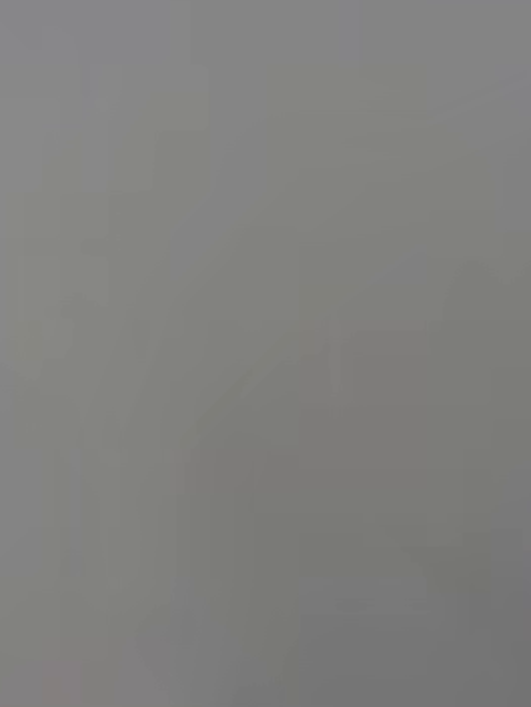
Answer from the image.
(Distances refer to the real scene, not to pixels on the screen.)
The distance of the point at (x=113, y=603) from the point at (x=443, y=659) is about 9.9 cm.
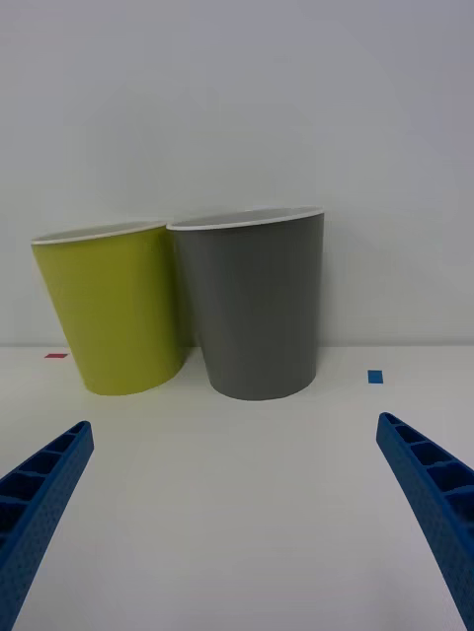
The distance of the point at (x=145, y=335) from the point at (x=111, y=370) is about 6.9 cm.
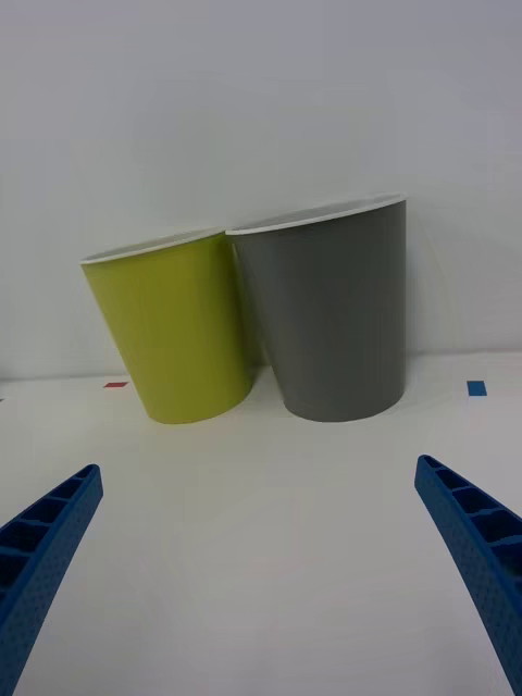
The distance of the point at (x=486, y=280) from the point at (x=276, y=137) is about 32.7 cm.
